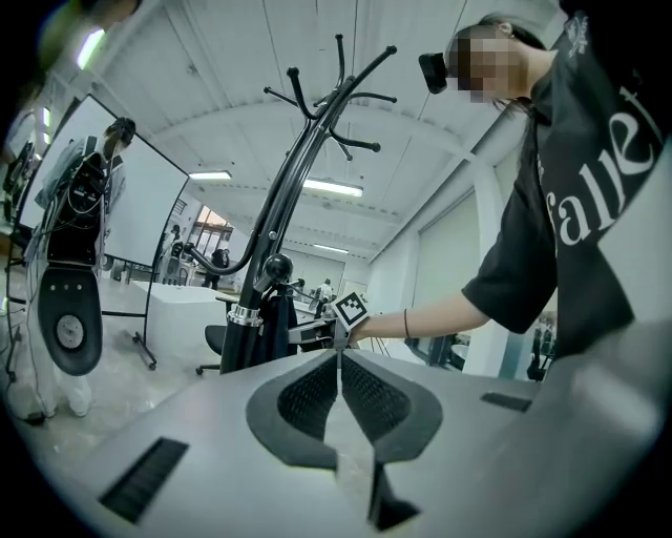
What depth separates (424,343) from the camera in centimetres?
236.1

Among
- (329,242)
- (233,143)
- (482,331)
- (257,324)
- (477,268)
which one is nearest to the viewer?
(257,324)

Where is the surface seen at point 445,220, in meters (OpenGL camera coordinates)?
(1.757, 0.832, -2.254)

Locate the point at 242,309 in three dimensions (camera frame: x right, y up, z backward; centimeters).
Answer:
(-14.6, -5.9, -21.5)

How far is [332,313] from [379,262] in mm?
4442

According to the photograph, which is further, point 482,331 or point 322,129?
point 482,331

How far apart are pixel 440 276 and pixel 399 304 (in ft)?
3.231

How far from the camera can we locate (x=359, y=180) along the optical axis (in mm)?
2575

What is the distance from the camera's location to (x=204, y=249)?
170.26 inches

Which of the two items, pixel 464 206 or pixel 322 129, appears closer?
pixel 322 129

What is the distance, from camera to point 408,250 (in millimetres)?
3052

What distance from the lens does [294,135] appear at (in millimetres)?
1859

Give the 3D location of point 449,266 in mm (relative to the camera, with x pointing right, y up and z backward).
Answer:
(1582, 63, -1990)

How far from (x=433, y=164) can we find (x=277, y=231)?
2.580 meters

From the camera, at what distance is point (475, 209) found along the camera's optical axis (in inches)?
62.92

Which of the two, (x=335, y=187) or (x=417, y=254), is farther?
(x=417, y=254)

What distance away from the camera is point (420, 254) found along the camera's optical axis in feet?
9.679

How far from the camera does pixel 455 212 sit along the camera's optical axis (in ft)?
6.624

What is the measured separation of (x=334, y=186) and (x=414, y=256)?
79.95 inches

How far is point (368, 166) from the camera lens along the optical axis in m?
2.224

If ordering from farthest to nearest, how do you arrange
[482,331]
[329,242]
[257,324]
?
[329,242], [482,331], [257,324]

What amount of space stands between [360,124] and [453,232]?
1.963 metres

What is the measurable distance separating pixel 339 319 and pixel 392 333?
0.139 meters
